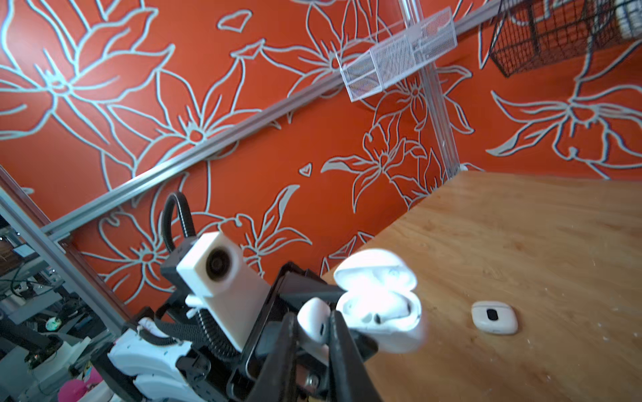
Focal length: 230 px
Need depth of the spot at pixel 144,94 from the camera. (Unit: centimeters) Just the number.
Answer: 48.7
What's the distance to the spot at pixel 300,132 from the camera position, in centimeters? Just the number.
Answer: 61.5
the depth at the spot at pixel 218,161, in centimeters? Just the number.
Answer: 55.5
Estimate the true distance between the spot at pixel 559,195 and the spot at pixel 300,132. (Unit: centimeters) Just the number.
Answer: 60.4
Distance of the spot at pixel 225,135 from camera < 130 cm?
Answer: Yes
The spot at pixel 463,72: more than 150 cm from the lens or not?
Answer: No
